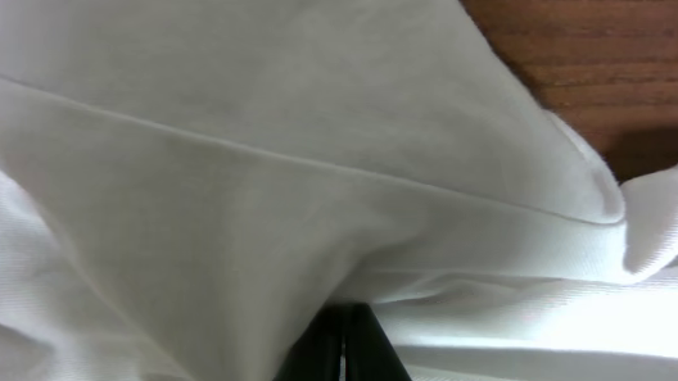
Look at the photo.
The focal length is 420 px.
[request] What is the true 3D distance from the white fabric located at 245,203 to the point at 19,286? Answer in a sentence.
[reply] The Euclidean distance from the white fabric located at 245,203 to the point at 19,286 measures 5.2 centimeters.
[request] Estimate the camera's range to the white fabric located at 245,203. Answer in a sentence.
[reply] Seen from the camera, the white fabric located at 245,203 lies at a depth of 9.4 centimeters.
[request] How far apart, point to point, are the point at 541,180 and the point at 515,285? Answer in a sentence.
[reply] The 3D distance between the point at 541,180 and the point at 515,285 comes to 2.6 centimeters.
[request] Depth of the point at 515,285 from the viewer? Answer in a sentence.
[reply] Along the camera's viewing axis, the point at 515,285 is 10.2 centimeters out.
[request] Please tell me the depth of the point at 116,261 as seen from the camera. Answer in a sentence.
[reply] The camera sees the point at 116,261 at a depth of 9.1 centimeters.
